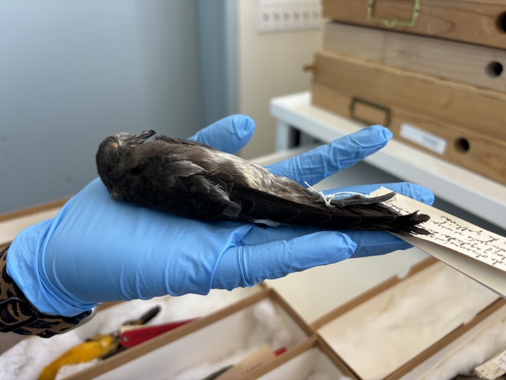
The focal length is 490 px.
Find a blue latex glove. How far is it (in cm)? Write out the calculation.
Location: (180, 244)
Opposite edges: (13, 275), (426, 191)
Apparent size = √((426 - 13)² + (275 - 191)²) = 421 px
Physical size ≈ 22.0 cm
Depth = focal length × physical size / apparent size = 490 × 22.0 / 421 = 25.6 cm
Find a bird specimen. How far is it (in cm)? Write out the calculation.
Location: (230, 188)
Opposite edges: (96, 158), (426, 232)
Apparent size = √((426 - 96)² + (232 - 158)²) = 338 px
Physical size ≈ 17.1 cm
Depth = focal length × physical size / apparent size = 490 × 17.1 / 338 = 24.8 cm
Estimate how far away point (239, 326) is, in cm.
31.8
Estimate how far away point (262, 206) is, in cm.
23.9
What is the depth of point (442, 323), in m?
0.321
